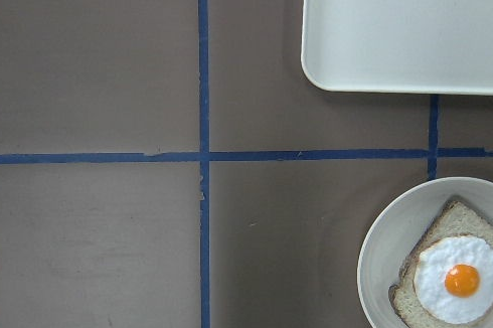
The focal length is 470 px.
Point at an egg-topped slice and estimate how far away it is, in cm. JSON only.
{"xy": [458, 277], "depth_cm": 47.0}
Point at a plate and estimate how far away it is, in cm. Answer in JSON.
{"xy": [401, 223], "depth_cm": 49.3}
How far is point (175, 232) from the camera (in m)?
0.503
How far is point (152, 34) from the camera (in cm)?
48.2
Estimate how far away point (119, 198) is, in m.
0.500
